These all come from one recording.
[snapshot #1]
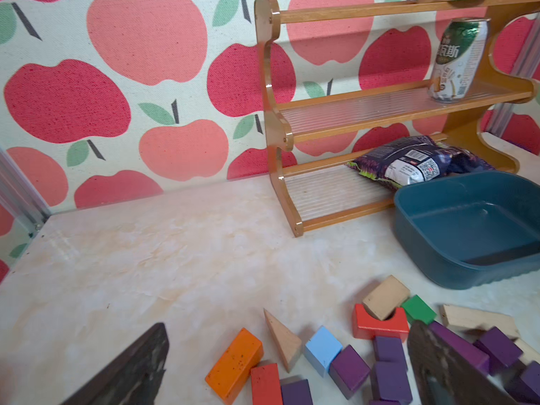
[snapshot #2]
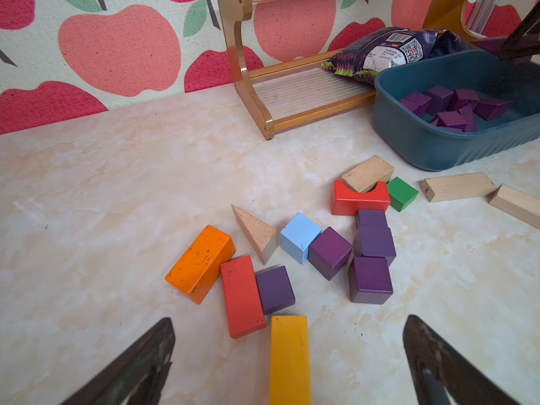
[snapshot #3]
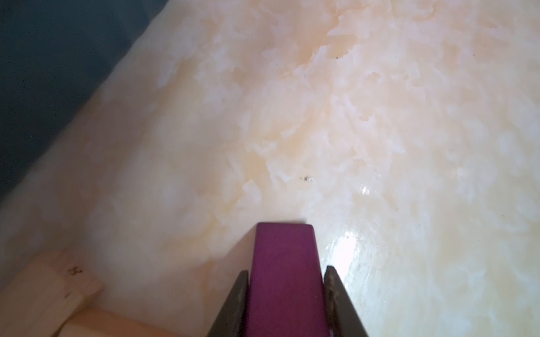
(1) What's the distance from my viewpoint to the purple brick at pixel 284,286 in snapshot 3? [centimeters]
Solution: 8.7
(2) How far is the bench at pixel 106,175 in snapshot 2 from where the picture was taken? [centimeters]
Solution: 33.5
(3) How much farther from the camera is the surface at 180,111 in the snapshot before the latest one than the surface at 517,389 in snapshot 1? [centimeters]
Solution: 20.3
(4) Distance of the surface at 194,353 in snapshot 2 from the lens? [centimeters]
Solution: 19.5
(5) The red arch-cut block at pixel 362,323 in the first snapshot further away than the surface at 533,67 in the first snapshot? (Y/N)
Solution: N
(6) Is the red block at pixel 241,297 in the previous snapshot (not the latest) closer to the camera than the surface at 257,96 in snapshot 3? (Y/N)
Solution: N
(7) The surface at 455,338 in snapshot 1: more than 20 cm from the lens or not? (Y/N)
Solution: Y
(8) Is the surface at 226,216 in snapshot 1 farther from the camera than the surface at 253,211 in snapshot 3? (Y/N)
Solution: Y
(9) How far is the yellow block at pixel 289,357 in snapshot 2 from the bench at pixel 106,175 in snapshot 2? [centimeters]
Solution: 32.7
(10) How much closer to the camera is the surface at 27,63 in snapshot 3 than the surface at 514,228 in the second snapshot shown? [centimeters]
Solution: 15.6
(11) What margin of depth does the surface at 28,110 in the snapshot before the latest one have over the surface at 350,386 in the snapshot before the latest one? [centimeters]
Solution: 27.2
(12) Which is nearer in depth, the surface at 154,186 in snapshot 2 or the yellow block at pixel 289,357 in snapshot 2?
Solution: yellow block at pixel 289,357 in snapshot 2
